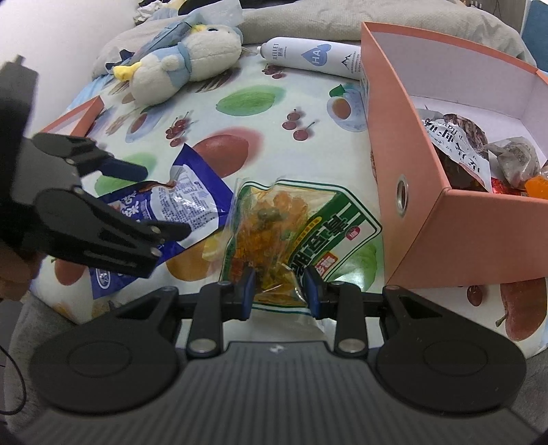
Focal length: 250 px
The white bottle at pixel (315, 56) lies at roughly 13.9 inches from the camera.
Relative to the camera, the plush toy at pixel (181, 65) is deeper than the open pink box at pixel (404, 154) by 8.3 inches.
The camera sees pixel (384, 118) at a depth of 7.7 inches.
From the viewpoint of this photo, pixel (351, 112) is 12.5 inches away.
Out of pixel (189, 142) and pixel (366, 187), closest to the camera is pixel (366, 187).
